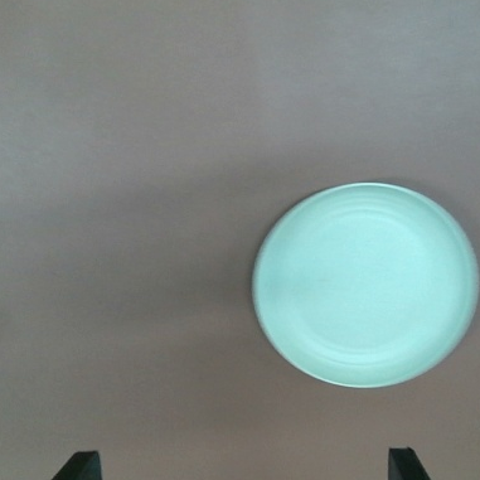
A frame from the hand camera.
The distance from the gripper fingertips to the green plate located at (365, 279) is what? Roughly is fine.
~15 in
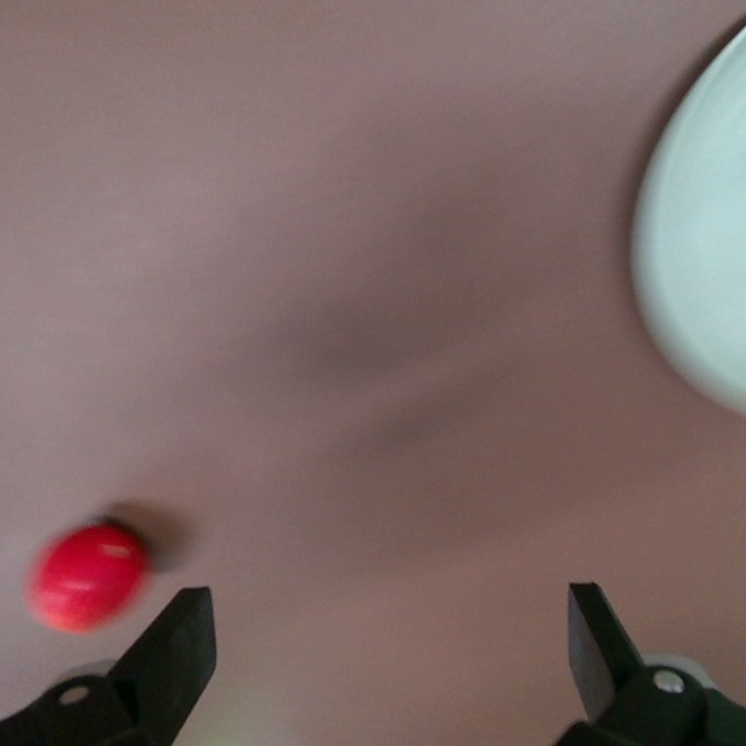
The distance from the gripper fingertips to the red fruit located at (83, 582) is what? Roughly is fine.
~14 in
